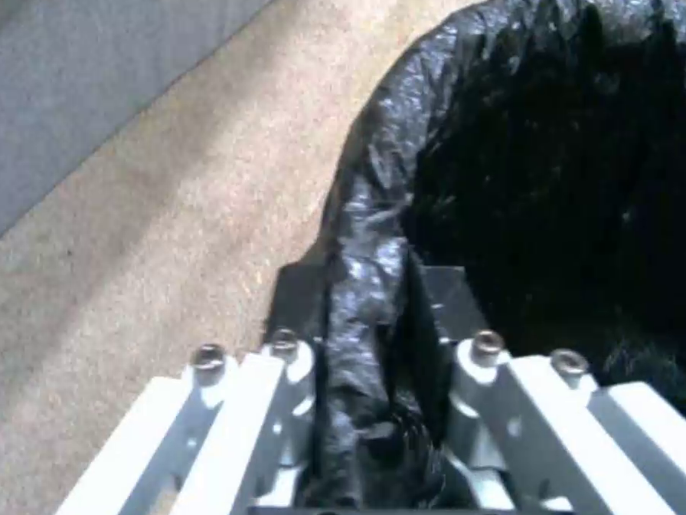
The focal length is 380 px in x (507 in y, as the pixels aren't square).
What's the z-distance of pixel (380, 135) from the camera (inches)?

4.7

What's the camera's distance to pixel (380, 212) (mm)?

109

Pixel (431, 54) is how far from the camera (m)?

0.136

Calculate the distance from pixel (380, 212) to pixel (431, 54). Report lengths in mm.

57

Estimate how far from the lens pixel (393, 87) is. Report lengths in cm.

12.9

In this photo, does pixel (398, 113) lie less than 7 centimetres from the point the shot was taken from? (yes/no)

No.

